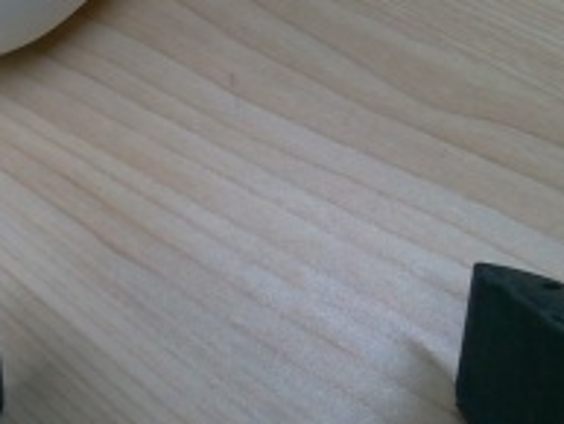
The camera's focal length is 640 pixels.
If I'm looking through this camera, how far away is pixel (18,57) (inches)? 5.7
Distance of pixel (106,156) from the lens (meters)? 0.132
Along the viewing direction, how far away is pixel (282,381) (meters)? 0.112
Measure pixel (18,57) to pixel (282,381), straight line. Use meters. 0.097
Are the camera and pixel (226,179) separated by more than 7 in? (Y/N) N
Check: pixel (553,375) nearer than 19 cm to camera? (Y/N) Y
